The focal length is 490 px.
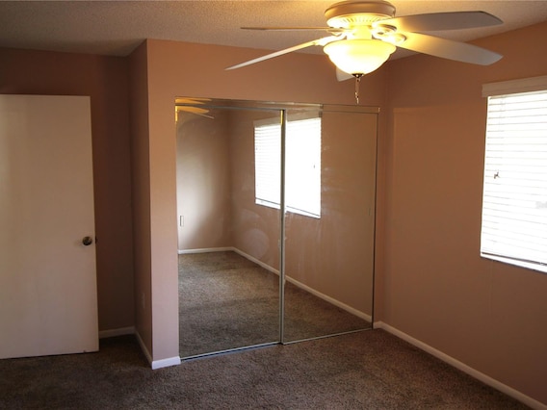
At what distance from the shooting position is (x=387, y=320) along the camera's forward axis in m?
4.35

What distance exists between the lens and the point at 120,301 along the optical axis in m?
4.22

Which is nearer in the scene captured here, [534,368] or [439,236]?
[534,368]

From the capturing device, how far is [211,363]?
3642 mm

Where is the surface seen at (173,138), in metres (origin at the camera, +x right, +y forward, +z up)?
(-0.71, 3.48, 0.48)

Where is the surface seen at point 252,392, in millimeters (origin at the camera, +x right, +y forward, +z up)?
(-137, 3228, -1237)

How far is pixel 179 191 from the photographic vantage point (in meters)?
3.64

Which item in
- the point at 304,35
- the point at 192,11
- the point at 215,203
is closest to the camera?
the point at 192,11

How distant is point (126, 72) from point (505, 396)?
3.69 meters

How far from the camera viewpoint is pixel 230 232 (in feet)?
12.8

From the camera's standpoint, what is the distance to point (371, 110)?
13.8 ft

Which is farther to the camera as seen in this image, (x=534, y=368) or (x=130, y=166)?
(x=130, y=166)

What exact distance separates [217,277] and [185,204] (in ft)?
2.15

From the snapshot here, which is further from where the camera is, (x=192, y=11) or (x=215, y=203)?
(x=215, y=203)

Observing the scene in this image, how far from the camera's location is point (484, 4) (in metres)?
2.55

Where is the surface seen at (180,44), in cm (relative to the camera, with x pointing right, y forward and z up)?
(-66, 344, 113)

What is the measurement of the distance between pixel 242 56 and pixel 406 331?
260 cm

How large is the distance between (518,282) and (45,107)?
138 inches

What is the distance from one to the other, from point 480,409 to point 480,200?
4.40ft

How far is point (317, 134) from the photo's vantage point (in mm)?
4033

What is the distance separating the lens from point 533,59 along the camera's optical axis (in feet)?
9.86

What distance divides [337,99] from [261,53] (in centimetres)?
76

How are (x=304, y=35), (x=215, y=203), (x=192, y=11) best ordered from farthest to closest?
(x=215, y=203) > (x=304, y=35) > (x=192, y=11)
